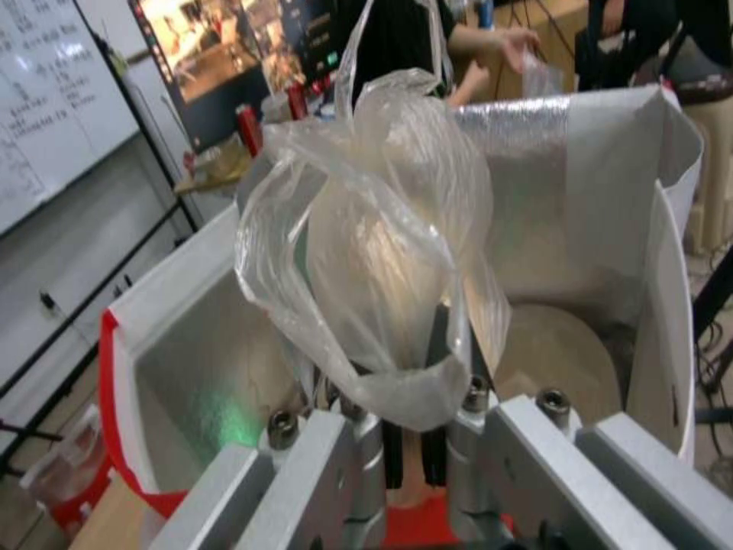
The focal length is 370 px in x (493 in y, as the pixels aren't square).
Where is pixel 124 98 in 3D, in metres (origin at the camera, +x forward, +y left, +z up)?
(2.369, 1.542, 0.866)

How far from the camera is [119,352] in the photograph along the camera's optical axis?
0.24m

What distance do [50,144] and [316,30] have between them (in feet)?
5.34

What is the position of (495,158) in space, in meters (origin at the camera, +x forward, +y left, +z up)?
(0.273, -0.096, 0.066)

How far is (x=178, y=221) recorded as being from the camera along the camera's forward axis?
2.94 metres

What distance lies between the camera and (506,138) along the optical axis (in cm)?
26.5

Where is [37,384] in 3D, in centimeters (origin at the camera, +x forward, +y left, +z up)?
(205.4, 182.0, -44.2)

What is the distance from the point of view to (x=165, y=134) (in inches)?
103.77

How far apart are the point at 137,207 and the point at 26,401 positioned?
1.13 metres

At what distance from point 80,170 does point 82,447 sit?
1.25 metres

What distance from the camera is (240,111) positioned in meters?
1.25

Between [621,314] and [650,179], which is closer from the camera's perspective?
[650,179]

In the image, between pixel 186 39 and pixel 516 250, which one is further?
pixel 186 39

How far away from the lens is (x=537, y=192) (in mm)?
274

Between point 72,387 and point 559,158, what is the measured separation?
273.5 centimetres

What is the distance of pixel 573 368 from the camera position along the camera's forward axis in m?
0.30

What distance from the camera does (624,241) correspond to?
0.27 metres

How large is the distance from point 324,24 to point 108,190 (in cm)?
193.2

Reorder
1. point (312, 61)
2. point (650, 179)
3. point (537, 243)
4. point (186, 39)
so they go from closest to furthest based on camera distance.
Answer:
point (650, 179) → point (537, 243) → point (186, 39) → point (312, 61)

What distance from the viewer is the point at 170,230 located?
9.479 feet

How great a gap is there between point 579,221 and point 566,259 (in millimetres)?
28

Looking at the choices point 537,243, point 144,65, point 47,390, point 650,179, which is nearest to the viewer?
point 650,179

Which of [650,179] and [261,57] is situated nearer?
[650,179]
